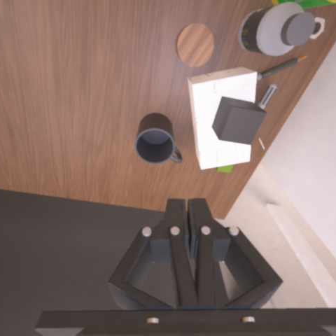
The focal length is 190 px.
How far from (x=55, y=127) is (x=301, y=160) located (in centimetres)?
86.0

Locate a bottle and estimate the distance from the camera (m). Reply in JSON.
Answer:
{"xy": [276, 29], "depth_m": 0.216}

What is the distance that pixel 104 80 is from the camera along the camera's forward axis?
0.34 m

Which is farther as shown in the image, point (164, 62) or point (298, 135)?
point (298, 135)

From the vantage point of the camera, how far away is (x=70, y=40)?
30.1 centimetres

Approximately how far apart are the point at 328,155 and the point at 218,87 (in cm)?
61.3

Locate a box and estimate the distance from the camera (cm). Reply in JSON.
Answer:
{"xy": [207, 109], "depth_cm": 30.8}

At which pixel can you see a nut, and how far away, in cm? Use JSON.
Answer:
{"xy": [318, 27], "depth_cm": 29.2}

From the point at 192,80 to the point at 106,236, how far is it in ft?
1.91

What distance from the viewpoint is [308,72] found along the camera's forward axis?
337mm

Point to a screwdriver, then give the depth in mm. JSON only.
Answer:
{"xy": [267, 95], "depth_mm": 344}

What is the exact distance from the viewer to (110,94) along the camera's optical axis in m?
0.35

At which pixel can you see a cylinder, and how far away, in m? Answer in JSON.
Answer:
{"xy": [195, 45], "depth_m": 0.268}

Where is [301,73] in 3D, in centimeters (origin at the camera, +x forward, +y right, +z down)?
(33.7, 24.6, -17.5)

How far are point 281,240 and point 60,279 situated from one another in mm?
2373

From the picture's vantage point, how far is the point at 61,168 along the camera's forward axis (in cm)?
44.3

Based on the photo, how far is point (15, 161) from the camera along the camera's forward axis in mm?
428

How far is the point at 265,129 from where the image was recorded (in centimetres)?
40.0

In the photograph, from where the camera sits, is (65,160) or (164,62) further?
(65,160)

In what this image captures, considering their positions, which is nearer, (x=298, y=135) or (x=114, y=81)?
(x=114, y=81)

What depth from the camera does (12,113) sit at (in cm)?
36.6

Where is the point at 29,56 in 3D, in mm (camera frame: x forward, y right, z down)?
(312, -229, -185)

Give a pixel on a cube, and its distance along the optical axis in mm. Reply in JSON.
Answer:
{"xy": [237, 120], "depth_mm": 264}
